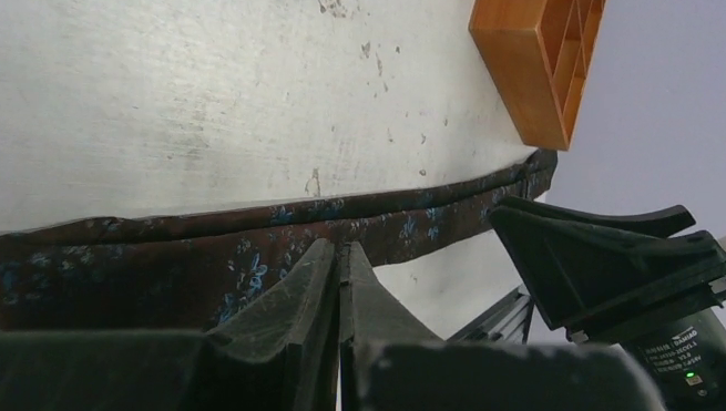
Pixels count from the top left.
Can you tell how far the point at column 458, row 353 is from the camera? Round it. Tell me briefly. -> About 0.03 m.
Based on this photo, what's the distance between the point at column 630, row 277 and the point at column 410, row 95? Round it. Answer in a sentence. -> It's about 0.16 m.
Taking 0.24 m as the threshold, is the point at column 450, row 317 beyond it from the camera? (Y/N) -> Y
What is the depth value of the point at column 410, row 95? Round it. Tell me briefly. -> Around 0.29 m.
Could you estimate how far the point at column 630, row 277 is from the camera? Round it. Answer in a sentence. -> I'd say 0.27 m.
